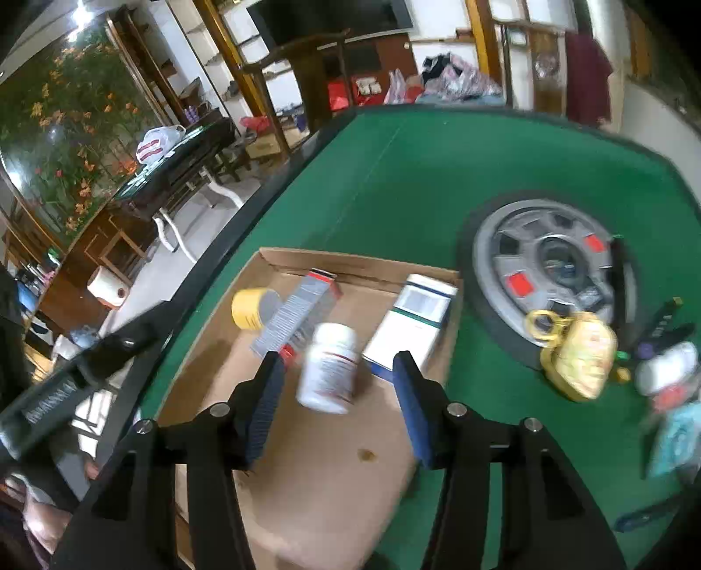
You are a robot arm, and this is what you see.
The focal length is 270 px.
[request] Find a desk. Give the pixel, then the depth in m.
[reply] (394, 175), 0.346 m
